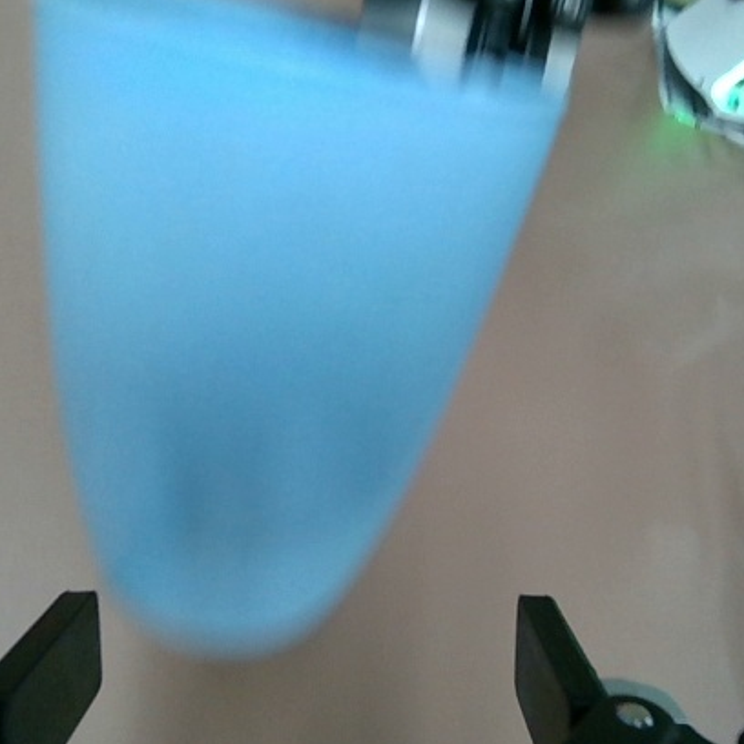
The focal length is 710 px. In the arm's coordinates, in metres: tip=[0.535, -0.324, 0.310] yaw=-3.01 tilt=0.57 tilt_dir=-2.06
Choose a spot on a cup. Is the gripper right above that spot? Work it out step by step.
Cup: pixel (278, 314)
Going straight down, the gripper lands at: (219, 610)
Gap right in the image ≈ -0.004 m
Gap up in the image ≈ 0.082 m
Image right, in the arm's axes = (cos(yaw), sin(yaw)) = (cos(-3.01), sin(-3.01)) = (-0.991, -0.131)
Image up, in the arm's axes = (-sin(yaw), cos(yaw)) = (0.131, -0.991)
Move = gap right × image right + gap up × image up = -0.004 × (-0.991, -0.131) + 0.082 × (0.131, -0.991) = (0.015, -0.081) m
Goal = tip + move = (0.535, -0.324) + (0.015, -0.081) = (0.550, -0.405) m
Length of the move = √(0.015² + (-0.081)²) = 0.082 m
Lined up (within 0.02 m)? 0.082 ≥ 0.02, so no
